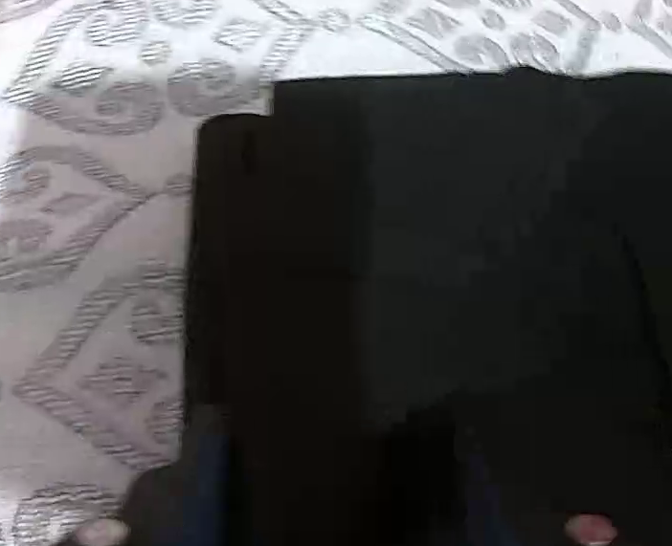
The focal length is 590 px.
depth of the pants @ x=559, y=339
14.9 centimeters

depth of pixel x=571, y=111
19.5 centimeters

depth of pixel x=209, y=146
18.3 centimeters

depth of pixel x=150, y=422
15.4 centimeters

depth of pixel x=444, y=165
17.8 centimeters

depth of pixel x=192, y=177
18.2 centimeters

